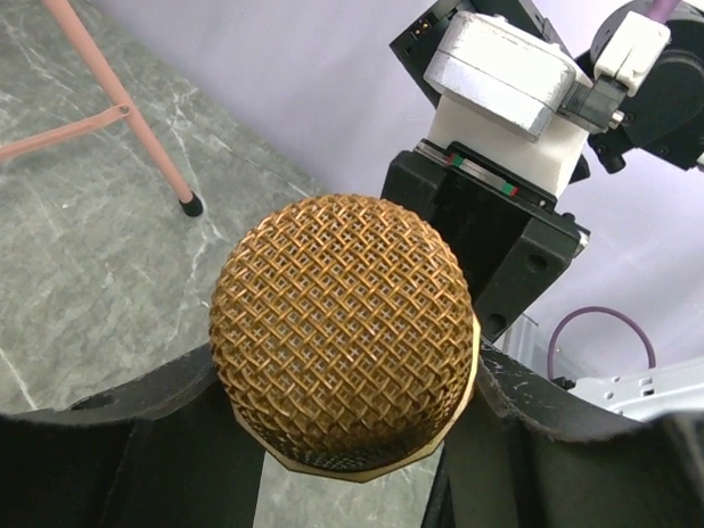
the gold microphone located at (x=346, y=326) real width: 0.047 m.
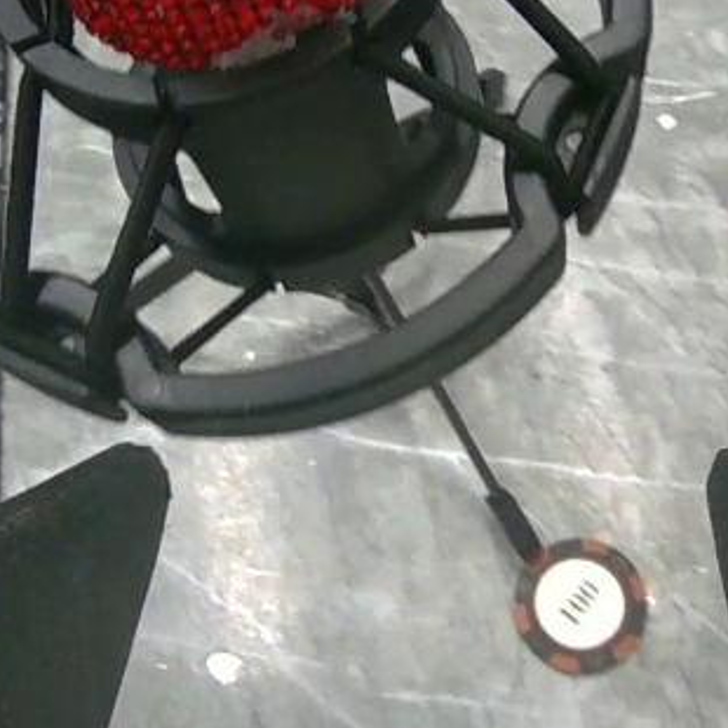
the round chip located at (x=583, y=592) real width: 0.040 m.
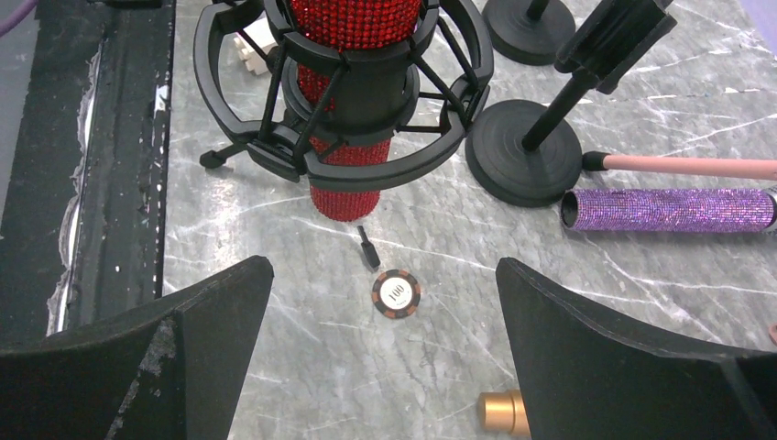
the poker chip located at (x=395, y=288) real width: 0.039 m.
